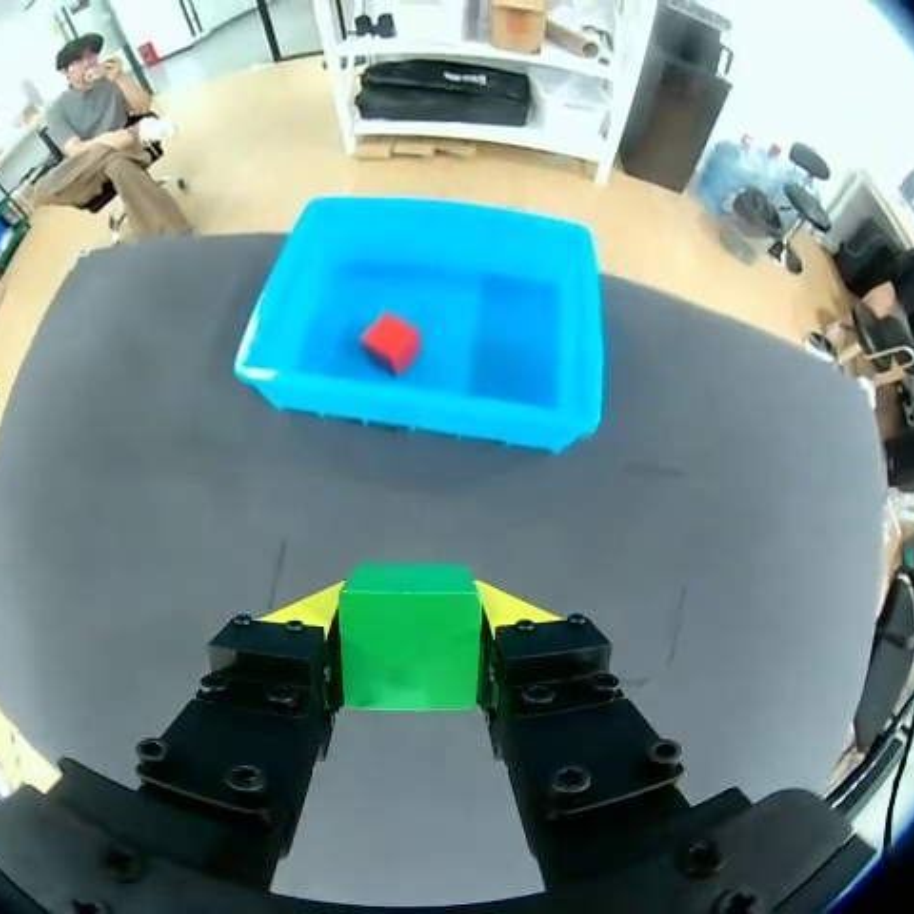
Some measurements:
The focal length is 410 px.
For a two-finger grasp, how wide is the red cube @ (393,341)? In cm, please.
3.9
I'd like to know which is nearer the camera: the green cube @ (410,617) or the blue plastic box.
green cube
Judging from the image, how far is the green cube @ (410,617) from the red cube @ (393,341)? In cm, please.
22.0
